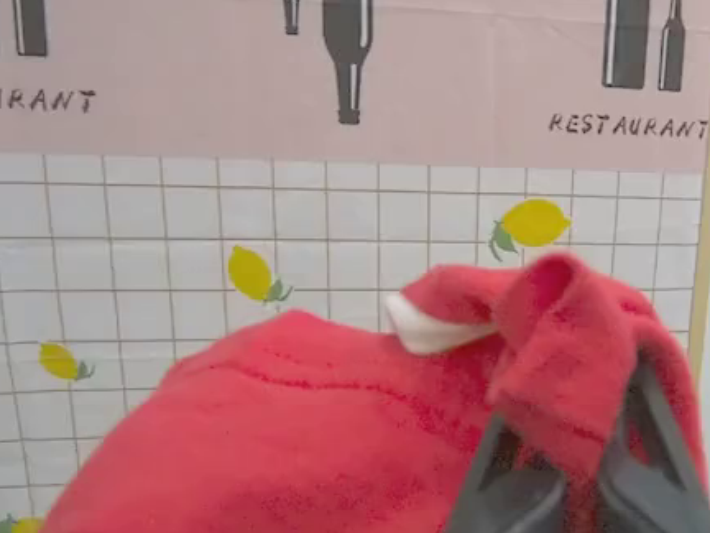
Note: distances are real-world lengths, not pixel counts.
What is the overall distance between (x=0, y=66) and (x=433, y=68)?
1.257 feet

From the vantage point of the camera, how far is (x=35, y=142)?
82.7 centimetres

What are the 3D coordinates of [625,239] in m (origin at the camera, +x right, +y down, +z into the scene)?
(0.288, -0.032, 0.844)

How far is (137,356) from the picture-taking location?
87.2 cm

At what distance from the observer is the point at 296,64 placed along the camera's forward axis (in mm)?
812

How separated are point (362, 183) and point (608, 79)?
0.273 m

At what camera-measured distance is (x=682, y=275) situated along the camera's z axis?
851 millimetres

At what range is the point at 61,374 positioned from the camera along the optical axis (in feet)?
2.876

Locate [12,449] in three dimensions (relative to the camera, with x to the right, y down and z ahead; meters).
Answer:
(-0.336, 0.185, 0.894)

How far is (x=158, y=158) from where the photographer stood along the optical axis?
830 mm

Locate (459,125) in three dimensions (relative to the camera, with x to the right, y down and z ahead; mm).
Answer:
(104, -142, 822)

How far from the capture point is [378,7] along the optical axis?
2.621ft

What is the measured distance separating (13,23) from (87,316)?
0.890ft

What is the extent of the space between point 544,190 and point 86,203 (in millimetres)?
441

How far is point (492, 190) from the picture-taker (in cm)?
83.4

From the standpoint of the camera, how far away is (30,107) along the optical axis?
820 mm

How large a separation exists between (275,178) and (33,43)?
233 mm
